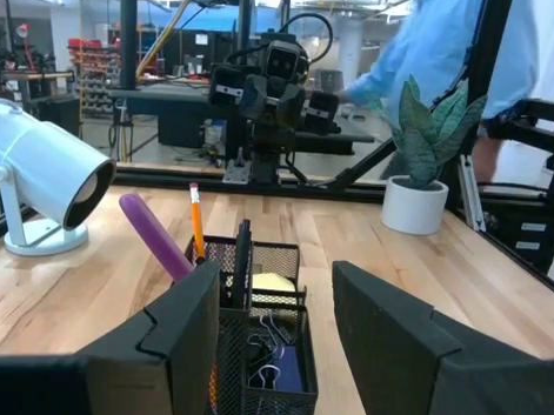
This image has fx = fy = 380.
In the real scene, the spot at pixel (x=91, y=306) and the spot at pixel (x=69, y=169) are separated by 15.0 centimeters, point to point.
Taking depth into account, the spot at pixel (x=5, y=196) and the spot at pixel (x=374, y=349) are 44.1 centimeters apart.
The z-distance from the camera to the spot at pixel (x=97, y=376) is 3.5 centimeters.
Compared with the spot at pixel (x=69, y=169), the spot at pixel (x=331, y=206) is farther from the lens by 24.9 centimeters.
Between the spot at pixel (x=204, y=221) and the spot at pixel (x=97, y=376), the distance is 50.6 centimeters.
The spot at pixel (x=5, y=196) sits 38.6 centimeters from the camera.
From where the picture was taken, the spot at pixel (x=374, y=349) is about 8.0 centimeters away.
